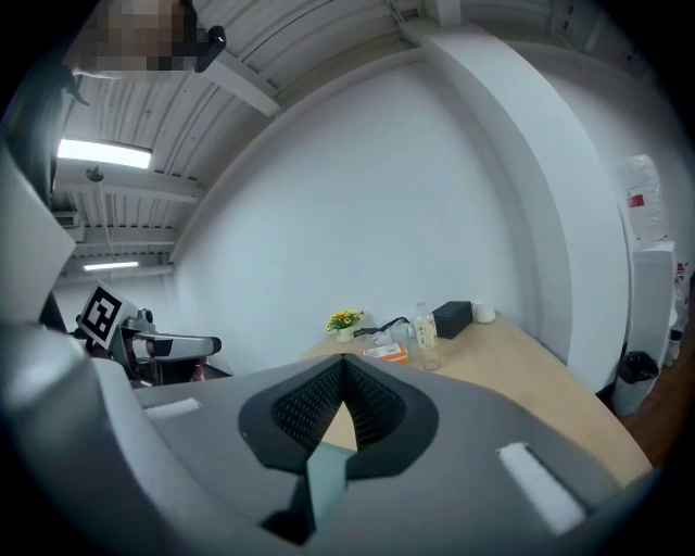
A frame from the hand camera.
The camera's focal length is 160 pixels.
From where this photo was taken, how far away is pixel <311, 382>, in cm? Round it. 7
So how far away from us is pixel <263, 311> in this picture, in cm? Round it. 138
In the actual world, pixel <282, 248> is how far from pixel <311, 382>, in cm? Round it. 128
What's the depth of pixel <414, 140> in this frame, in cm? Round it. 78
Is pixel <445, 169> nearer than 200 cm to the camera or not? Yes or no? Yes.
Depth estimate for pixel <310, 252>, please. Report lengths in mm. 1127
